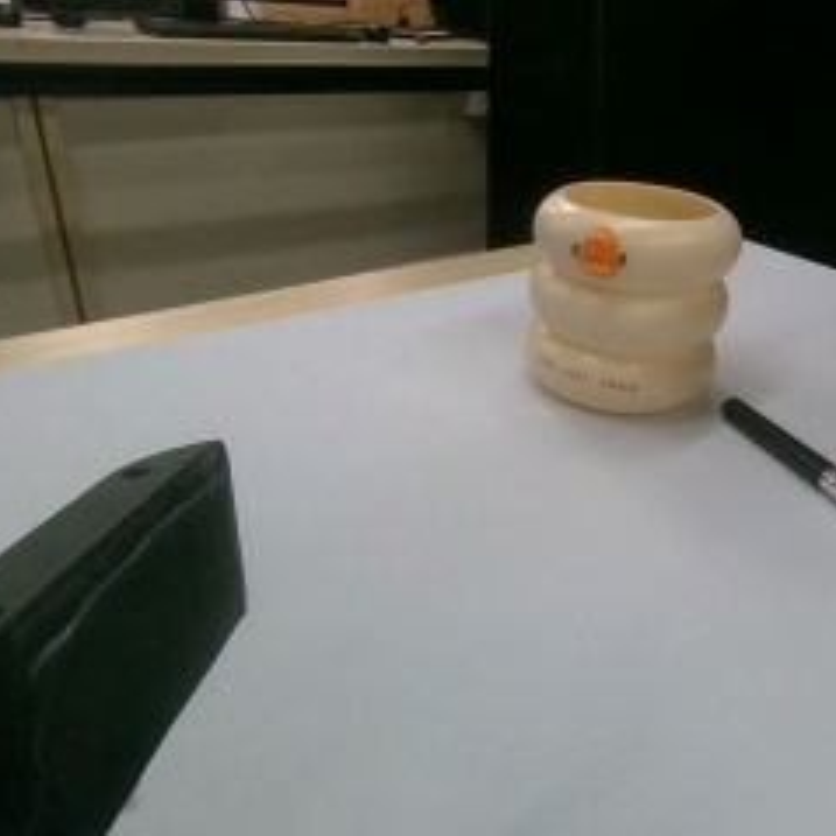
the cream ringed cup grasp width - 9.6 cm.
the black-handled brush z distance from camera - 33.5 cm.
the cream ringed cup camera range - 34.9 cm.
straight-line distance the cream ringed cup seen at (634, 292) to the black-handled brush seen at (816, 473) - 11.5 cm.
